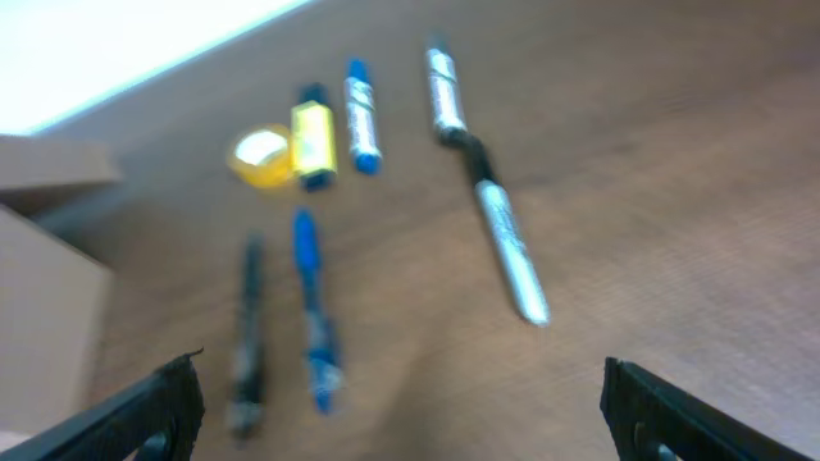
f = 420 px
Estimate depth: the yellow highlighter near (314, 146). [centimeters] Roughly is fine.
32 centimeters, roughly.
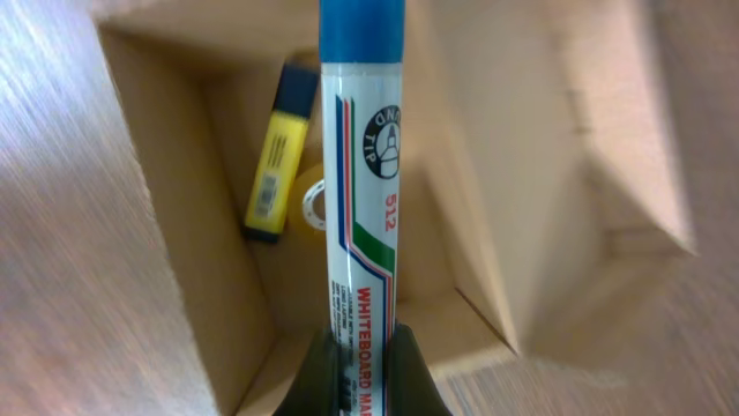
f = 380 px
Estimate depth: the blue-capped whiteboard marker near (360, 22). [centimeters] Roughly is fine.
6 centimeters, roughly.
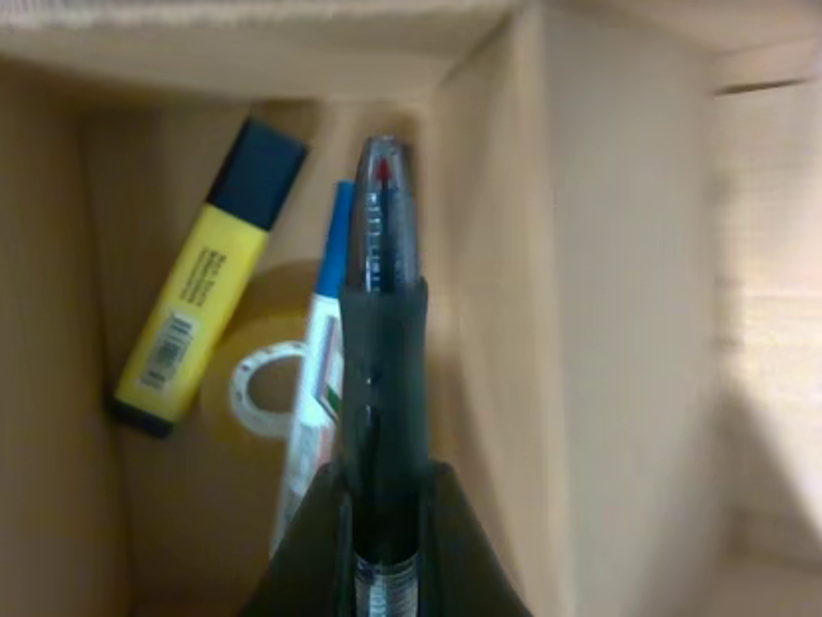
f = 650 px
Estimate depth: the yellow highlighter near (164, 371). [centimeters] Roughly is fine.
22 centimeters, roughly.
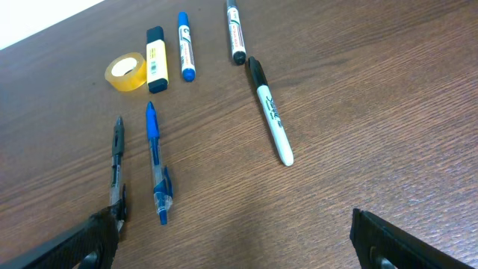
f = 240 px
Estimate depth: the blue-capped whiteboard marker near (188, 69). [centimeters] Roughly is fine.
28 centimeters, roughly.
